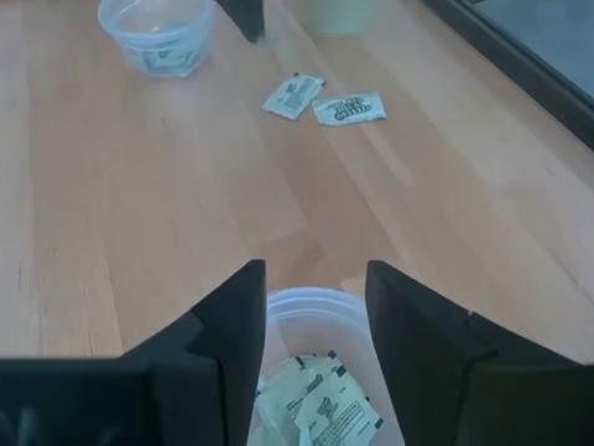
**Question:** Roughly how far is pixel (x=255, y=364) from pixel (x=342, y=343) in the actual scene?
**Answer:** roughly 14.1 centimetres

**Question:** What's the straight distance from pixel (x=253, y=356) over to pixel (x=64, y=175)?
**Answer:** roughly 29.5 centimetres

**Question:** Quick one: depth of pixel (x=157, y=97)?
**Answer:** roughly 36.4 centimetres

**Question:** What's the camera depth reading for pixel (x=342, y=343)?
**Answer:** roughly 22.1 centimetres

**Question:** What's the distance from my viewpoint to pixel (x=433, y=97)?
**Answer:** roughly 36.8 centimetres

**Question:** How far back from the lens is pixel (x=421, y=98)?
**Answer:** roughly 36.6 centimetres

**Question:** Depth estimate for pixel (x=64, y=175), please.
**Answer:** roughly 31.0 centimetres

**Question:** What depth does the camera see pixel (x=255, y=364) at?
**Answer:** roughly 8.8 centimetres

